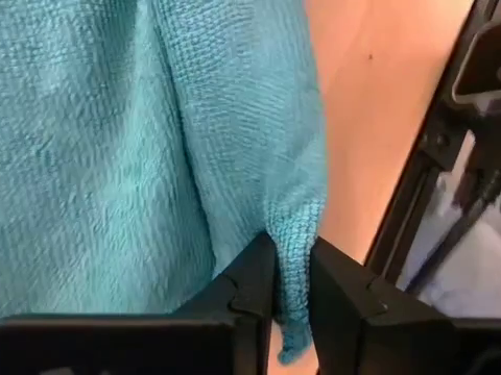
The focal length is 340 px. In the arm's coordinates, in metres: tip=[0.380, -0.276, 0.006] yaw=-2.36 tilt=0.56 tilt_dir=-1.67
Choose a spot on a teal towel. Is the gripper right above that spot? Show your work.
Teal towel: at (293, 220)
Going straight down, the gripper lands at: (271, 242)
Error right in the picture ~ -0.008 m (as if seen from straight overhead; perspective puts the point's pixel right of the landing spot)
Error up in the picture ~ 0.011 m
Picture right, in the arm's axes = (cos(yaw), sin(yaw)) = (cos(-2.36), sin(-2.36)) = (-0.710, -0.704)
Picture up, in the arm's axes = (-sin(yaw), cos(yaw)) = (0.704, -0.710)
Move = error right * picture right + error up * picture up = -0.008 * (-0.710, -0.704) + 0.011 * (0.704, -0.710) = (0.013, -0.002) m
New position = tip + move = (0.380, -0.276) + (0.013, -0.002) = (0.393, -0.278) m
Length of the move = sqrt(0.013**2 + (-0.002)**2) = 0.013 m
Lined up (within 0.02 m)? 0.013 < 0.02, so yes
